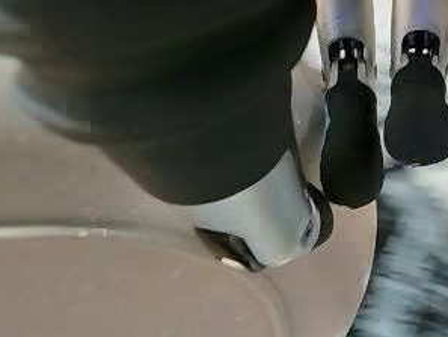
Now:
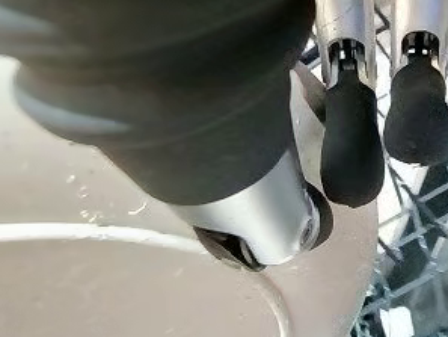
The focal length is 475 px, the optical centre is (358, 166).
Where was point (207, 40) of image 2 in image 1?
on the gripper
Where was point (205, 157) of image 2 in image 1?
on the gripper
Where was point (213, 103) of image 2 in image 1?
on the gripper
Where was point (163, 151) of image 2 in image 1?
on the gripper
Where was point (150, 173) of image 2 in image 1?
on the gripper
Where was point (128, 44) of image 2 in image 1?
on the gripper
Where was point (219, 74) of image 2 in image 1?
on the gripper
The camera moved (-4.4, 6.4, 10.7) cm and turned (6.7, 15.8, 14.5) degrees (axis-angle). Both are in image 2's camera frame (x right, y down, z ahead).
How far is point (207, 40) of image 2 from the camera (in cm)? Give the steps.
Match in image 1: it moves with the camera, so can't triangulate
Depth: about 6.1 cm
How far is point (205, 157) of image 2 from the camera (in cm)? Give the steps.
Match in image 1: it moves with the camera, so can't triangulate
Depth: about 7.4 cm
